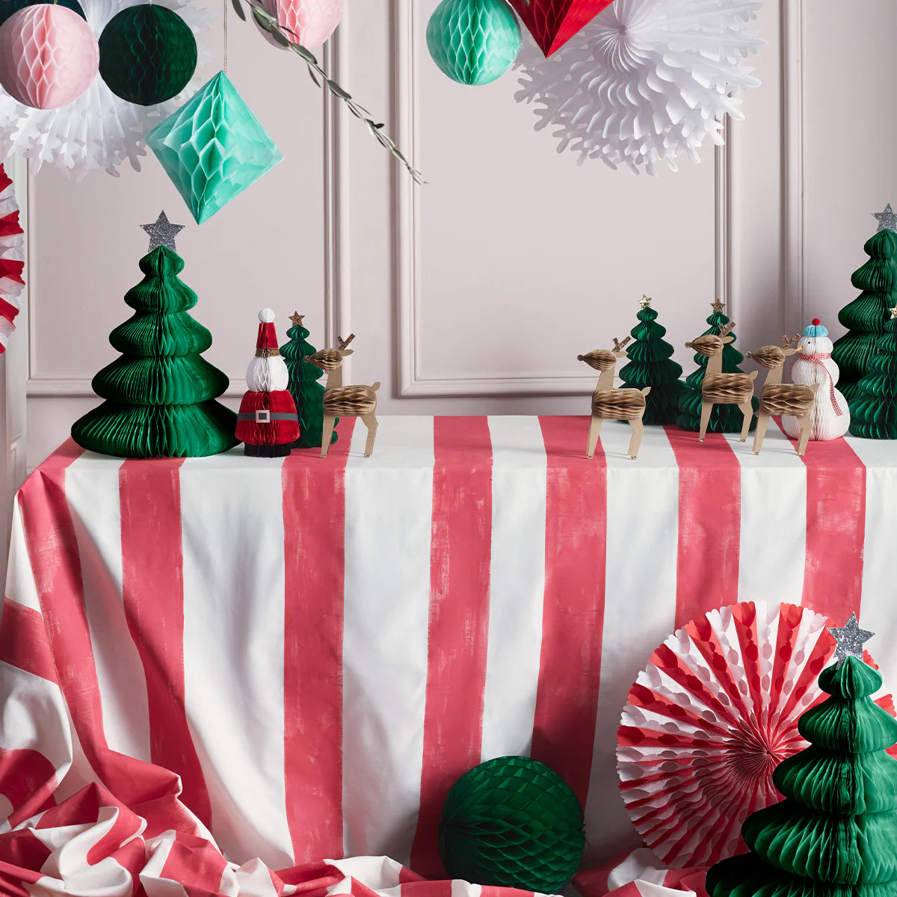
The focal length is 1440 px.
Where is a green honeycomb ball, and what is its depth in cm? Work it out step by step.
Location: (511, 827)
Opposite edges: (443, 812), (584, 842)
Apparent span = √((584 − 443)² + (842 − 812)²) = 144 px
True span ≈ 21.3 cm
Depth = focal length × true span ÷ apparent span = 1440 × 21.3 ÷ 144 = 213.0 cm
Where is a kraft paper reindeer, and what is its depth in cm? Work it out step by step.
Location: (614, 398)
Opposite edges: (605, 349), (631, 457)
Apparent span = √((631 − 605)² + (457 − 349)²) = 111 px
True span ≈ 17.5 cm
Depth = focal length × true span ÷ apparent span = 1440 × 17.5 ÷ 111 = 227.0 cm
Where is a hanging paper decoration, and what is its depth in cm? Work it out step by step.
Location: (212, 147)
Opposite edges: (200, 223), (225, 75)
Apparent span = √((225 − 200)² + (223 − 75)²) = 150 px
True span ≈ 18.7 cm
Depth = focal length × true span ÷ apparent span = 1440 × 18.7 ÷ 150 = 179.5 cm
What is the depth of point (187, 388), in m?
2.237
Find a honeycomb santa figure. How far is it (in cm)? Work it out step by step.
Location: (267, 398)
Opposite edges: (265, 309), (267, 456)
Apparent span = √((267 − 265)² + (456 − 309)²) = 147 px
True span ≈ 22.9 cm
Depth = focal length × true span ÷ apparent span = 1440 × 22.9 ÷ 147 = 224.3 cm
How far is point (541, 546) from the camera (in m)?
2.204
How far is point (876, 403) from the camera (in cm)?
235.9
